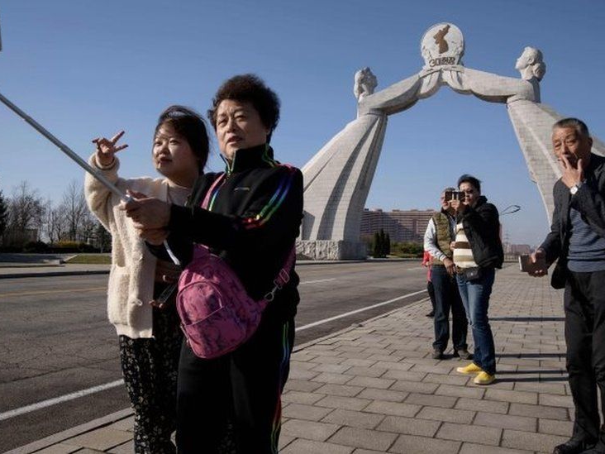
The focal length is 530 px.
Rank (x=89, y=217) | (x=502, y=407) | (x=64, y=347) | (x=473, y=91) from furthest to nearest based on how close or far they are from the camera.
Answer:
(x=89, y=217) → (x=473, y=91) → (x=64, y=347) → (x=502, y=407)

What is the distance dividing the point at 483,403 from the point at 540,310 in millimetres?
7233

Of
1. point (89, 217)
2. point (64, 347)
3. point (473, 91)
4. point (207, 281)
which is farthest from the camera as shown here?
point (89, 217)

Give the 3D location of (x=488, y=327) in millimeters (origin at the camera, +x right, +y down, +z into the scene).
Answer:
(1824, 986, 5171)

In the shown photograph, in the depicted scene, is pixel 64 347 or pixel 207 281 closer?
pixel 207 281

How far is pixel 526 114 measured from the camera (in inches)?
1559

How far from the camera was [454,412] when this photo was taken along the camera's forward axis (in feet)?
13.0

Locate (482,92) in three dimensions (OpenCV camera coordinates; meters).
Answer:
(14.16, -10.61, 41.62)

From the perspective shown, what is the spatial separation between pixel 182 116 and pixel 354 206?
4120cm

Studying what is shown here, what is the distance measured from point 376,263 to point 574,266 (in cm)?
3446

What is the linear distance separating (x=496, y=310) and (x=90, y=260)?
29.8 m

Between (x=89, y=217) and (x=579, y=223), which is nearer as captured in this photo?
(x=579, y=223)

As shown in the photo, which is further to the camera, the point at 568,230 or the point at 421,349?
the point at 421,349

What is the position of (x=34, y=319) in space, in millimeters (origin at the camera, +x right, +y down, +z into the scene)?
(-4108, 1417, 8164)

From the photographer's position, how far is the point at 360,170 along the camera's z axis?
43.0 m

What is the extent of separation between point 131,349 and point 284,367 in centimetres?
86

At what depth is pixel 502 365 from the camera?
571 centimetres

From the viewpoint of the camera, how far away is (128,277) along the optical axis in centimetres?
254

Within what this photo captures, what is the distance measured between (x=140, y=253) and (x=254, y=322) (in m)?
0.87

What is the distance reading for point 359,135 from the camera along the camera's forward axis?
43.6 meters

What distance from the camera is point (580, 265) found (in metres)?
3.39

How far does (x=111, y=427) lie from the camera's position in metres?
3.52

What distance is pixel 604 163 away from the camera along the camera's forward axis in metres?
3.32
